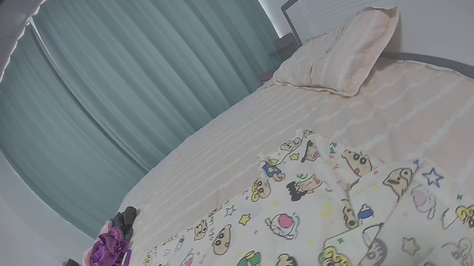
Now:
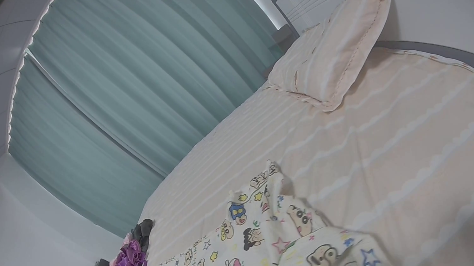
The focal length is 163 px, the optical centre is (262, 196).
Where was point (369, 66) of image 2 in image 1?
[376, 69]
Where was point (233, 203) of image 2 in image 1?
[267, 162]
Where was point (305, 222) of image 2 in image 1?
[363, 162]
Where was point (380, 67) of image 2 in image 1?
[385, 70]
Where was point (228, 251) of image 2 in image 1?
[266, 210]
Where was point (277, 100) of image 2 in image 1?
[287, 93]
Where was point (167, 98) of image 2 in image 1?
[162, 88]
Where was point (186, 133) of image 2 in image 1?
[177, 128]
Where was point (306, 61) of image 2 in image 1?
[321, 58]
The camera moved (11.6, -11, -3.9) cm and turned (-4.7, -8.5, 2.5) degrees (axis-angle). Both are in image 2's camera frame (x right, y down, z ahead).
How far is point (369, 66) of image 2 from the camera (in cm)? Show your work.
Same point in image 1: (376, 69)
Lens distortion: too large to triangulate
Depth ≈ 35.1 cm
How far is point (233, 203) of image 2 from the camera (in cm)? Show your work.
Same point in image 1: (267, 162)
Lens distortion: small
Corrected for the turn = (267, 162) rotated by (4.7, 8.5, -2.5) degrees = (290, 146)
Parallax in x = 290 - 233 = 57 px
Pixels from centre = 290 - 262 = 28 px
Depth = (focal length * move right - pixels from centre * move ahead) / parallax = (163 * 11.6 - 28 * (-3.9)) / 57 = (1890.8 - (-109.2)) / 57 = 2000 / 57 = 35.1 cm
